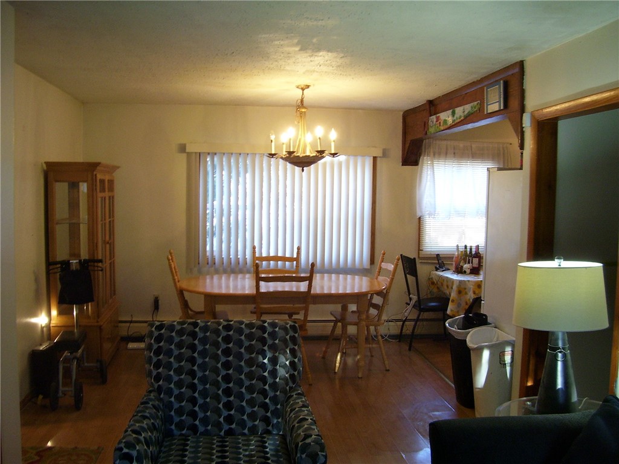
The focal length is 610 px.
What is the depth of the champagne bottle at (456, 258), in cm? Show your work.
Endpoints: (458, 243), (455, 272)
Real size: about 30.1 cm
Apparent size = sqrt((458 - 455)^2 + (272 - 243)^2) = 29 px
Depth = focal length * real size / apparent size = 610 * 30.1 / 29 = 633.1 cm
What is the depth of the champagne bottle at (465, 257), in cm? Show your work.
Endpoints: (465, 244), (465, 273)
Real size: about 30.6 cm
Apparent size = 273 - 244 = 29 px
Depth = focal length * real size / apparent size = 610 * 30.6 / 29 = 643.7 cm
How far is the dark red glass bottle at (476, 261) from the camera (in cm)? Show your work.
Endpoints: (478, 245), (474, 274)
Real size: about 30.8 cm
Apparent size = sqrt((478 - 474)^2 + (274 - 245)^2) = 29 px
Depth = focal length * real size / apparent size = 610 * 30.8 / 29 = 647.9 cm
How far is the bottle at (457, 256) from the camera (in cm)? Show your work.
Endpoints: (457, 244), (455, 272)
Real size: about 29.6 cm
Apparent size = sqrt((457 - 455)^2 + (272 - 244)^2) = 28 px
Depth = focal length * real size / apparent size = 610 * 29.6 / 28 = 644.9 cm
